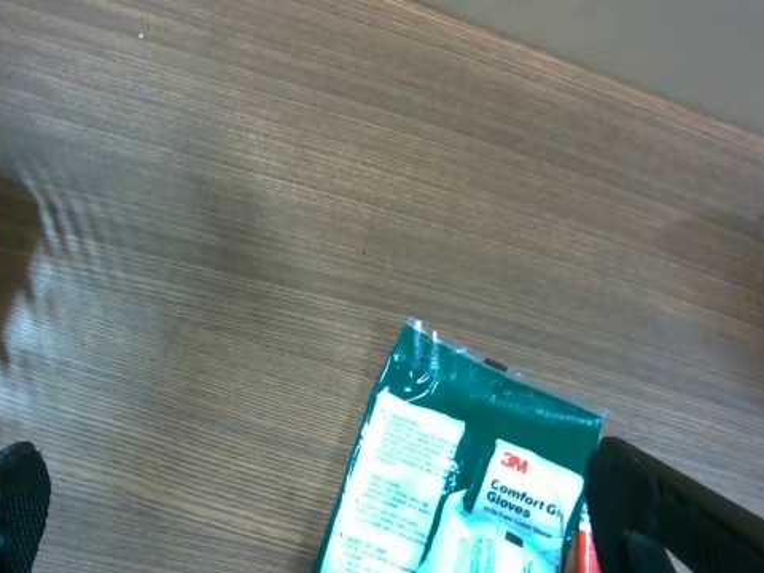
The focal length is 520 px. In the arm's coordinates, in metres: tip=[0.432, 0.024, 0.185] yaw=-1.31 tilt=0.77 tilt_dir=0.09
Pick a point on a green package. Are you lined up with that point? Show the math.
Green package: at (473, 448)
Spot straight below the gripper: (255, 455)
Offset right in the image ≈ 0.121 m
Offset up in the image ≈ 0.005 m
Image right, in the arm's axes = (cos(yaw), sin(yaw)) = (cos(-1.31), sin(-1.31)) = (0.258, -0.966)
Image up, in the arm's axes = (-sin(yaw), cos(yaw)) = (0.966, 0.258)
Move = offset right × image right + offset up × image up = 0.121 × (0.258, -0.966) + 0.005 × (0.966, 0.258) = (0.036, -0.116) m
Goal = tip + move = (0.432, 0.024) + (0.036, -0.116) = (0.468, -0.092) m
Length of the move = √(0.036² + (-0.116)²) = 0.121 m
Lined up (within 0.02 m)? 0.121 ≥ 0.02, so no
